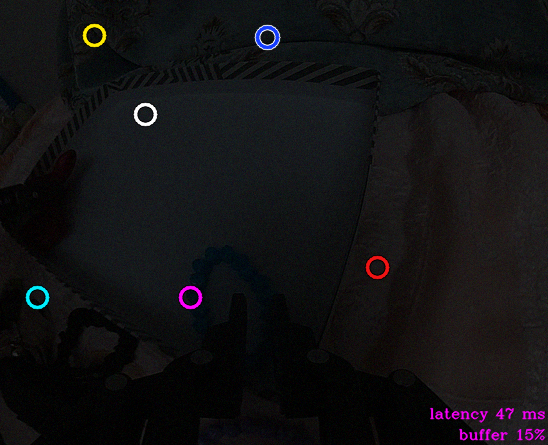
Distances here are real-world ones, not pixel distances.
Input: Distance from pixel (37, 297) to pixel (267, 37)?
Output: The distance from pixel (267, 37) to pixel (37, 297) is 34.5 cm.
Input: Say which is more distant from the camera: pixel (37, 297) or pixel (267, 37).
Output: Comparing pixel (267, 37) and pixel (37, 297), the more distant object is pixel (267, 37).
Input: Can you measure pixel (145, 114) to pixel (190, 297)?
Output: Going straight from pixel (145, 114) to pixel (190, 297) covers 22.2 cm.
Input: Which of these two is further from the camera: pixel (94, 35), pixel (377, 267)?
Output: In terms of distance to the camera, between pixel (94, 35) and pixel (377, 267) the larger belongs to pixel (94, 35).
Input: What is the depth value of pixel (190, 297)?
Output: Relative to the camera, pixel (190, 297) sits at a depth of 14.7 cm.
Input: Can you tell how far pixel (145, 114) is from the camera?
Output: From the lens, pixel (145, 114) is about 26.5 cm away.
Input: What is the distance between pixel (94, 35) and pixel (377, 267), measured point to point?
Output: Going straight from pixel (94, 35) to pixel (377, 267) covers 45.4 cm.
